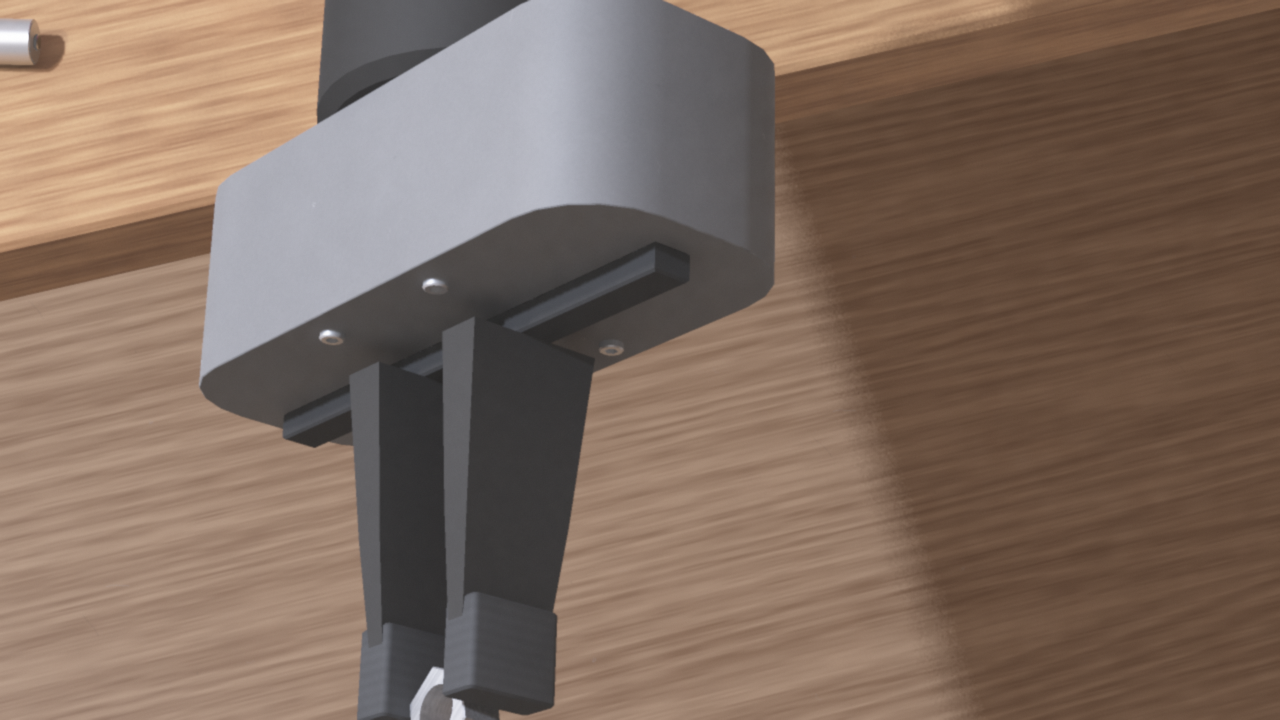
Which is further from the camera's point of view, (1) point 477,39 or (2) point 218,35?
(2) point 218,35

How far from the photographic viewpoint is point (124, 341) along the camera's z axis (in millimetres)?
1814

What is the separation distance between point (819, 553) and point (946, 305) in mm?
200

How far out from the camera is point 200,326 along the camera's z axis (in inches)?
71.59

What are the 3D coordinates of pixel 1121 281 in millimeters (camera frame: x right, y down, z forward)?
(317, -52, 1816)

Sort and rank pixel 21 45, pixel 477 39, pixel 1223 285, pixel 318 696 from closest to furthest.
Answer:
1. pixel 477 39
2. pixel 21 45
3. pixel 318 696
4. pixel 1223 285

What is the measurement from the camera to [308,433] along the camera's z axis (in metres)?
0.58

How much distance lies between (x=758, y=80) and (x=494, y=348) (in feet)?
0.23

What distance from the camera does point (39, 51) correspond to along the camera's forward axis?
866mm

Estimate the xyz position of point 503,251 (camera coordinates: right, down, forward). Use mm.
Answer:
(-25, -20, 508)

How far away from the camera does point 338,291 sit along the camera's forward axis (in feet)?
1.75

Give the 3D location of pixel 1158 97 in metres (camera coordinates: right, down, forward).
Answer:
(0.355, -0.179, 1.888)

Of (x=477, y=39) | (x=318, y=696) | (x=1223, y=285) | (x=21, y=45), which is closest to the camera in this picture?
(x=477, y=39)

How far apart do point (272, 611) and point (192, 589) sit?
2.11 inches

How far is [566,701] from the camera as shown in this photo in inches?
66.10

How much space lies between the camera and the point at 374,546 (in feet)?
1.74

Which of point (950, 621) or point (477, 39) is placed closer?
point (477, 39)

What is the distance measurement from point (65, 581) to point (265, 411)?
1.18m

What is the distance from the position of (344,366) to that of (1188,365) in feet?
4.23

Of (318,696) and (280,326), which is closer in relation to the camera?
(280,326)

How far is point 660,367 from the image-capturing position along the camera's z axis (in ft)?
5.88

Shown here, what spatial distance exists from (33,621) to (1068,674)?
63.9cm

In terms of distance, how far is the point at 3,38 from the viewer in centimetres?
85.4
